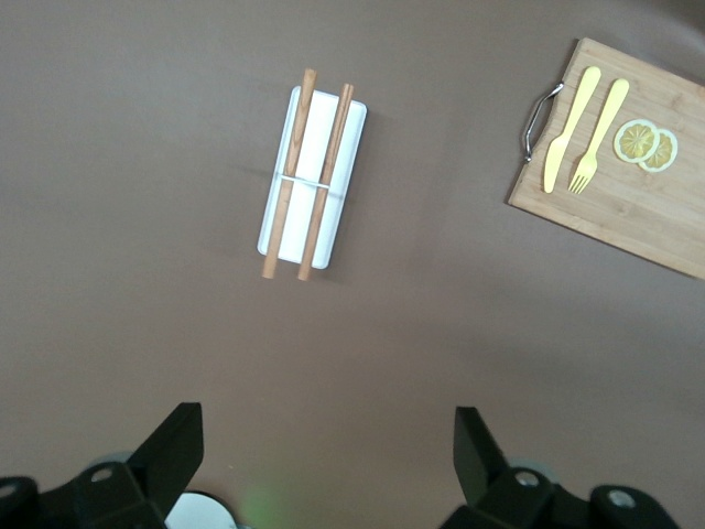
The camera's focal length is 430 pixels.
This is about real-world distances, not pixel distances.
> Measure how far pixel (649, 333) and pixel (226, 393) are from each other. Tell me briefly.
Straight line: 26.7 in.
> dist pixel (361, 280) to pixel (52, 23)? Tell me briefly.
About 21.4 in apart.
> How far apart, point to point, are pixel (663, 90) and pixel (305, 214)? Tell me briefly.
Best guess: 20.6 in.
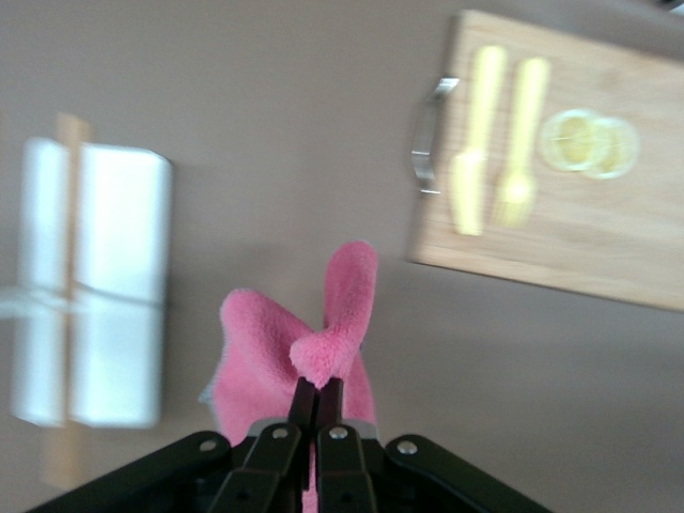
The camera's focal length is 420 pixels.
> Measure how far pixel (2, 175) and the cloth at (322, 341) are from each other. Tell me briefly.
Straight line: 13.9 in.
> dist pixel (412, 381) to pixel (67, 413)? Tell me briefly.
About 12.2 in apart.
> How far apart, point to point, are pixel (398, 25) and pixel (369, 241)? Tell me briefly.
Best guess: 8.0 in.
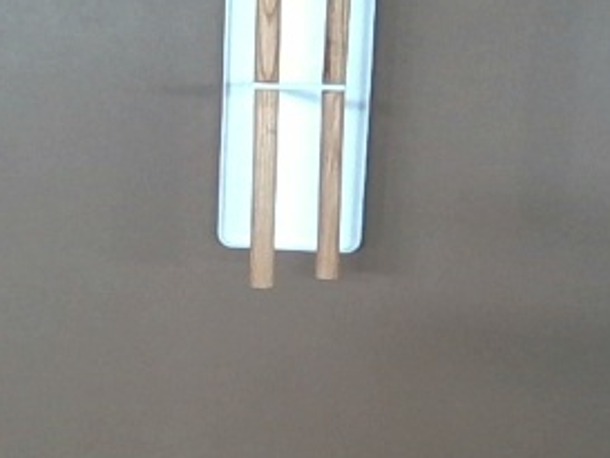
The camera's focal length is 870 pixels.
> Measure how far pixel (166, 365) and the white tray at (296, 173) are from each other. Tell me briefly.
Straight line: 7.5 in.
> dist pixel (481, 110) to pixel (264, 12)? Tell me briefly.
About 8.2 in apart.
> How far apart, point to point, are pixel (173, 336) and pixel (412, 188)? Tell me briefly.
Best guess: 8.4 in.
